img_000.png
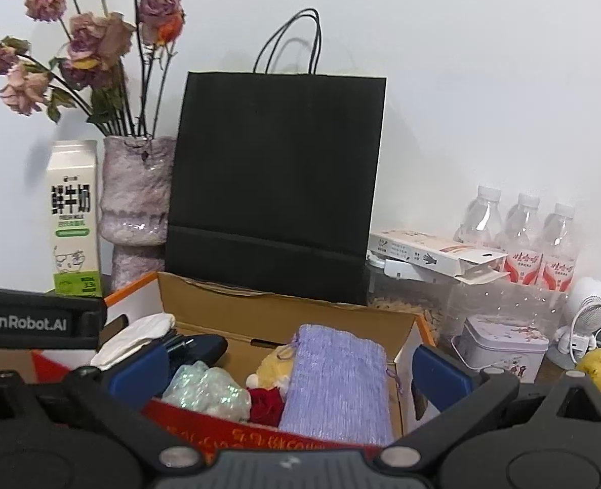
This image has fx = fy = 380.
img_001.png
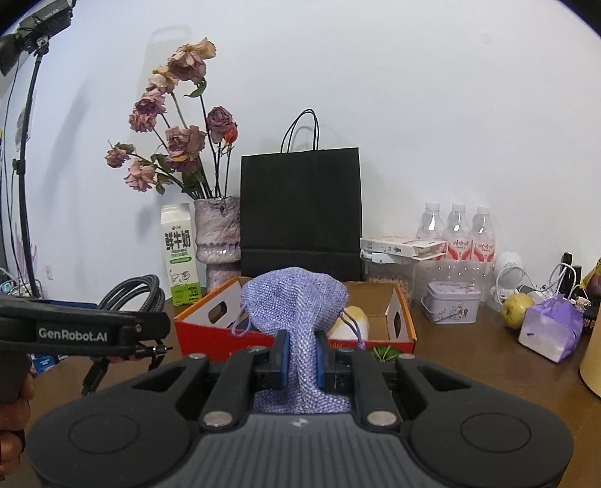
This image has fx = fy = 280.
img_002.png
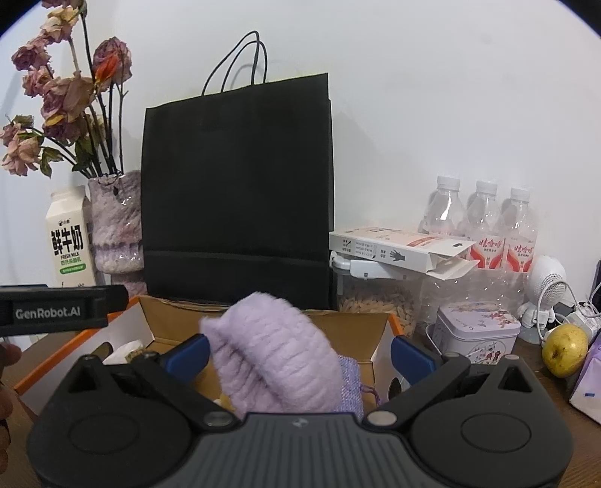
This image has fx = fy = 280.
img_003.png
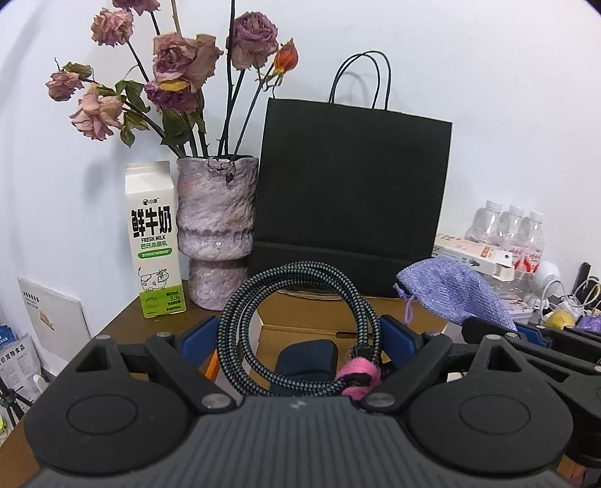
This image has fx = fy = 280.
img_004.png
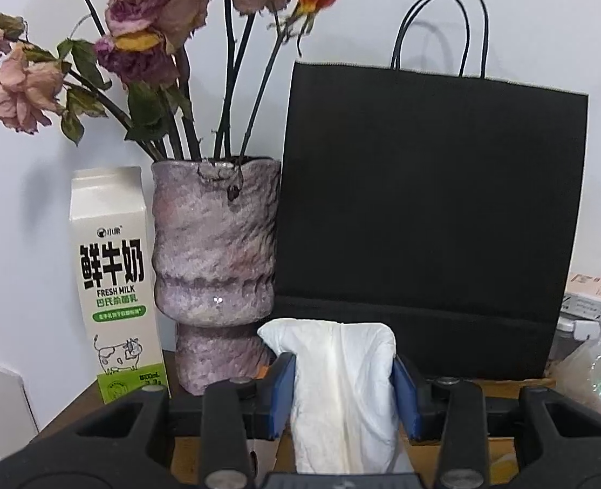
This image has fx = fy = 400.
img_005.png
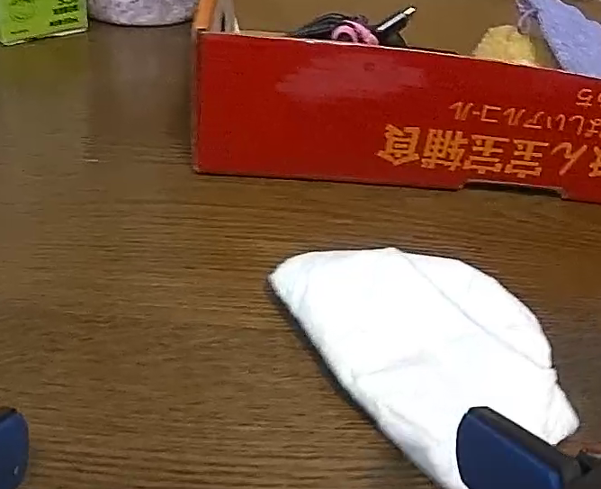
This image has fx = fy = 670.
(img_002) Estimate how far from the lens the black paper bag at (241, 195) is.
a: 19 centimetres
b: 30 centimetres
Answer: b: 30 centimetres
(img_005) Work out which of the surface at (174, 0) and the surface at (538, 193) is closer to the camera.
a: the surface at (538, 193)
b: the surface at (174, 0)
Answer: a: the surface at (538, 193)
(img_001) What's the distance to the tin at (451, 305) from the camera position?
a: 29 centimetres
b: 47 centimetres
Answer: b: 47 centimetres
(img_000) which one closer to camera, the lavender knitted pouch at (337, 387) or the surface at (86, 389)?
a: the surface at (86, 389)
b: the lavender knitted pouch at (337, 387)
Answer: a: the surface at (86, 389)
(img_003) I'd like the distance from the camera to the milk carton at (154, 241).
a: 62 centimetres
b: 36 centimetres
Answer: b: 36 centimetres
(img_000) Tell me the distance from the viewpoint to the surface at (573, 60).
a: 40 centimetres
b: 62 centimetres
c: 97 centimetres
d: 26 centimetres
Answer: a: 40 centimetres
